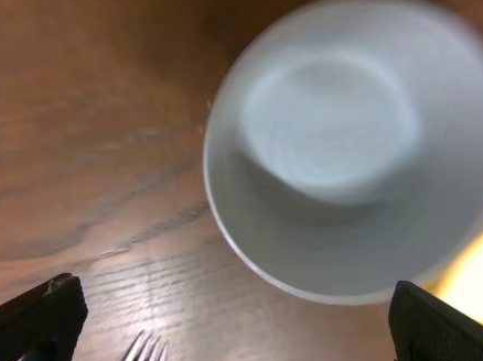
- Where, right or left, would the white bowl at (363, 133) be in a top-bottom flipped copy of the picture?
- right
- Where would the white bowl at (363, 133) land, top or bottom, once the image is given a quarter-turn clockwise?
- bottom
